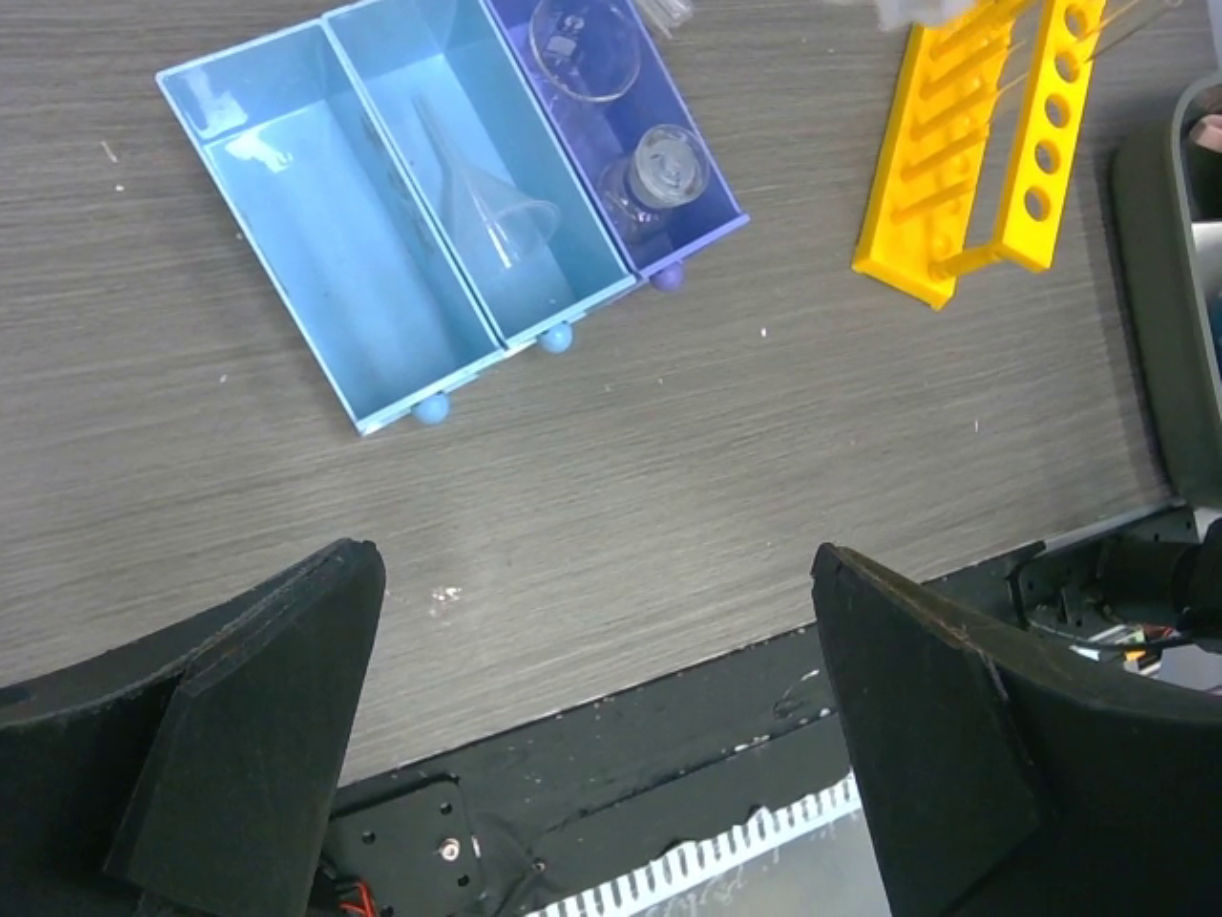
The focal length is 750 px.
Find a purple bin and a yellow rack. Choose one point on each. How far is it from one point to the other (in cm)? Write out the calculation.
Purple bin: at (604, 132), depth ≈ 44.0 cm
Yellow rack: at (923, 199), depth ≈ 47.4 cm
Offset across the image ≈ 20.4 cm
Depth offset = 47.4 − 44.0 = 3.4 cm
Total distance = √(offset across the image² + depth offset²) = √(20.4² + 3.4²) = 20.7 cm
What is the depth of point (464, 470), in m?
0.412
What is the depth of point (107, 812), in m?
0.067
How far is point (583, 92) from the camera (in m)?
0.427
